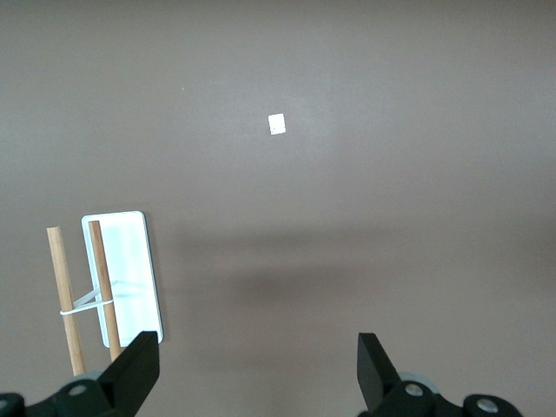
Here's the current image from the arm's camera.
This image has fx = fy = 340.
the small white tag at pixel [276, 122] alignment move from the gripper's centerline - right: 0.003 metres, up: 0.173 metres
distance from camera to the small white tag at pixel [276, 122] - 0.542 metres
